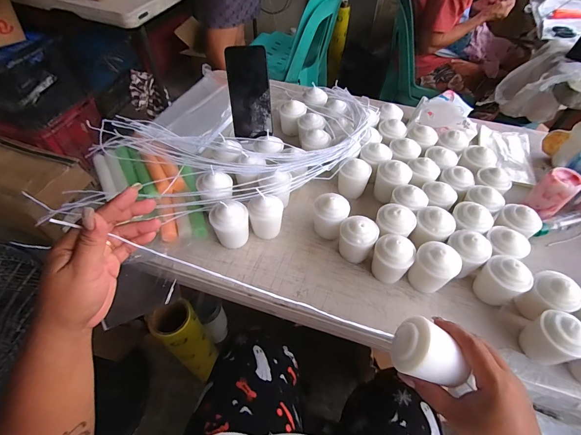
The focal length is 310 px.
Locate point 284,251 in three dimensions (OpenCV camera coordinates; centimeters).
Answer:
(-1.0, 5.6, 51.2)

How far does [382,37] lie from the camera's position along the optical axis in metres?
1.954

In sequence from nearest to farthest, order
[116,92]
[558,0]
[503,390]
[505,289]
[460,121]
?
1. [503,390]
2. [505,289]
3. [460,121]
4. [558,0]
5. [116,92]

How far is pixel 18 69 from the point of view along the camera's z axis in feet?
4.050

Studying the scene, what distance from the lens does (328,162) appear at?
54.9 centimetres

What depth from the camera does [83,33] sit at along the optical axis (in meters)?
1.406

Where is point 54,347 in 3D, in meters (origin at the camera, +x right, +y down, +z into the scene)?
(-0.201, 0.111, 0.268)

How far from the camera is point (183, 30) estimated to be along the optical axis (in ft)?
6.781

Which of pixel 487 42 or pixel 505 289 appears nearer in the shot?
pixel 505 289

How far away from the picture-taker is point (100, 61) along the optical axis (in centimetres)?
154.2

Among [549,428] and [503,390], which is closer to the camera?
[503,390]

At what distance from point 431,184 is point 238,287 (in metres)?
0.359

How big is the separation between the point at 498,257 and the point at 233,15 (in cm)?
136.9

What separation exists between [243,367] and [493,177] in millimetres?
554

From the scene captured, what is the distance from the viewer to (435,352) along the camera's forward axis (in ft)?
0.946

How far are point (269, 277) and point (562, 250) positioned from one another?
1.655 feet

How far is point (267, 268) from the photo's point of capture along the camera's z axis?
1.616 ft

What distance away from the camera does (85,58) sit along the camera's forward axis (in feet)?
4.846

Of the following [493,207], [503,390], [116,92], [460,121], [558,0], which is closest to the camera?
[503,390]

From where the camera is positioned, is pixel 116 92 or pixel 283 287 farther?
pixel 116 92

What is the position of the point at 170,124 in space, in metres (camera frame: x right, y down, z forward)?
(-0.244, -0.189, 0.638)

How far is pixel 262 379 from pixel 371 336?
23.3 cm

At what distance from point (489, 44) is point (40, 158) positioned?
6.881 feet
